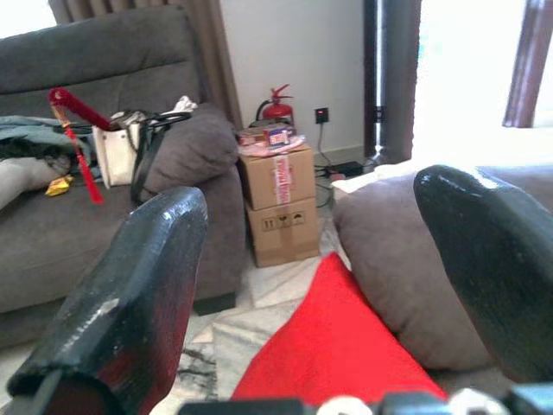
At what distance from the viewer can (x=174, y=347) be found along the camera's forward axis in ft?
0.242

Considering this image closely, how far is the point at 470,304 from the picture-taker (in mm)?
81

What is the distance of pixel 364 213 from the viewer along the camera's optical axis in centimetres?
46.2

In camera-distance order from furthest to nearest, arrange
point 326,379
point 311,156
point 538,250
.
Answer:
point 311,156 > point 326,379 > point 538,250

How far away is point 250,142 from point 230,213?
35.9cm

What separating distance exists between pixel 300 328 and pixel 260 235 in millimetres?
720

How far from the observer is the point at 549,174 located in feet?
1.512

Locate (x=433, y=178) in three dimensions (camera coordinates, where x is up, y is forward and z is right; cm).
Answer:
(0.7, 9.5, 4.3)

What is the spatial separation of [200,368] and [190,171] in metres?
0.513

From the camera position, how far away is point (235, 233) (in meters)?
0.952

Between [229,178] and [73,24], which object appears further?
[73,24]

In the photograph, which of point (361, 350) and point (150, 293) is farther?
point (361, 350)

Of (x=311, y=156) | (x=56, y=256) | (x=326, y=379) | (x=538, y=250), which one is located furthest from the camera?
(x=311, y=156)

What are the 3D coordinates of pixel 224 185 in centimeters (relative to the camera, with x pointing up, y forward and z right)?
(4.6, 89.3, -12.9)

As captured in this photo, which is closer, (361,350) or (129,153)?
(361,350)

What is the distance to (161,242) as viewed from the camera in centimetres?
6.7

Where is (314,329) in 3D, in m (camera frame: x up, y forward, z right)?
(-0.159, 0.441, 0.049)

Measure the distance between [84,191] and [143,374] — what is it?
1.017 m

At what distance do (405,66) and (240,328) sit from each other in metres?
0.904

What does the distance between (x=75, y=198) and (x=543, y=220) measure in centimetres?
103.7

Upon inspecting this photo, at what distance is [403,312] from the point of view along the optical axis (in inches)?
15.05

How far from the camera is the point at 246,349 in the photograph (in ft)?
3.098

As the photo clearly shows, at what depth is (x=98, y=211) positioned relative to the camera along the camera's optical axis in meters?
0.888
